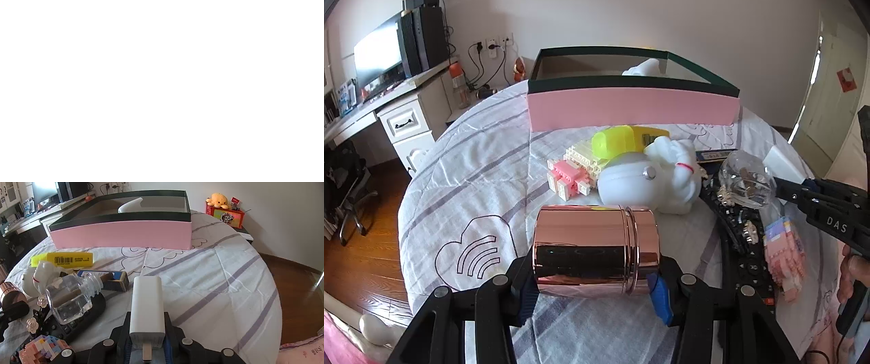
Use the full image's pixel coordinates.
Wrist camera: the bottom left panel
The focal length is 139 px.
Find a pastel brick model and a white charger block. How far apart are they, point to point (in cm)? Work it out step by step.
Pastel brick model: pixel (41, 354), depth ≈ 7.3 cm
White charger block: pixel (147, 307), depth ≈ 9.0 cm
Gap across the image ≈ 9.1 cm
Depth gap = 9.0 − 7.3 = 1.7 cm
Total distance = √(gap across the image² + depth gap²) = √(9.1² + 1.7²) = 9.3 cm
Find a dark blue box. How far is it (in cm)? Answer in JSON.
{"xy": [108, 280], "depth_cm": 14.5}
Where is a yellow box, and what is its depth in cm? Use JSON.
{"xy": [66, 259], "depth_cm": 17.6}
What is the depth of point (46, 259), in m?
0.16
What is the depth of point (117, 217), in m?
0.19
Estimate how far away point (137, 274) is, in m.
0.17
